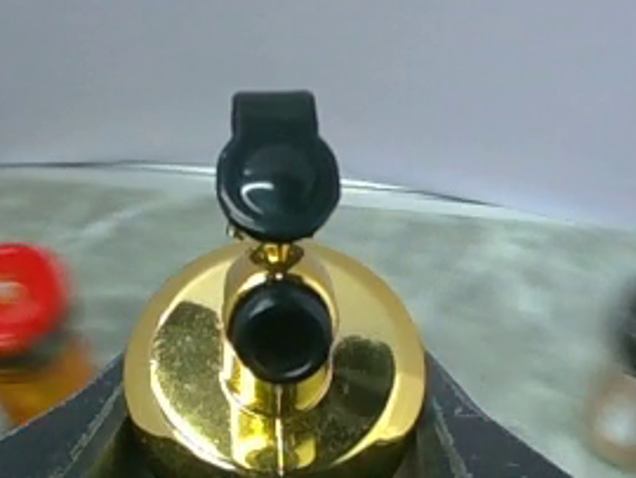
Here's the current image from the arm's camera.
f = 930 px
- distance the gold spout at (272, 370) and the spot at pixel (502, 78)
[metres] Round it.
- 0.51 m
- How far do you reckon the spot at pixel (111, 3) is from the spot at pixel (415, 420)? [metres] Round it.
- 0.54 m
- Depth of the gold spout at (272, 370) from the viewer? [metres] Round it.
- 0.11 m
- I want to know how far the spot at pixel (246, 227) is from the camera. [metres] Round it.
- 0.10 m
